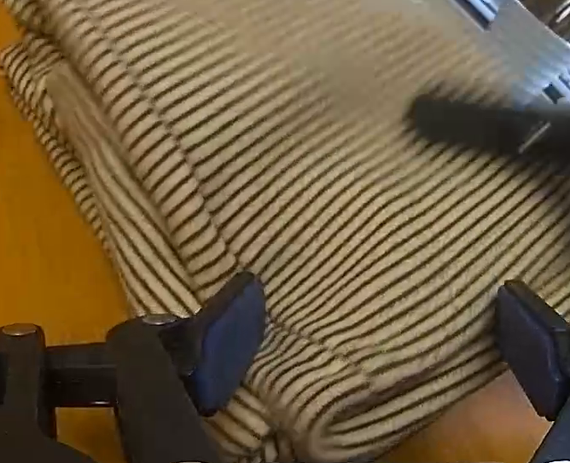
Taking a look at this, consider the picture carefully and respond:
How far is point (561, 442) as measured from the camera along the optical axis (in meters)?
0.07

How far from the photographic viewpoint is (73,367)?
9.7 cm

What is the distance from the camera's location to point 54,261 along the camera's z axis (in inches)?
7.29

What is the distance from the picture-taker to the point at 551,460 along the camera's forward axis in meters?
0.07

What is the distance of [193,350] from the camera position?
105 mm

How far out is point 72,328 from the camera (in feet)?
0.57

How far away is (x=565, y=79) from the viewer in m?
2.11

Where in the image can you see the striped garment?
(247, 105)
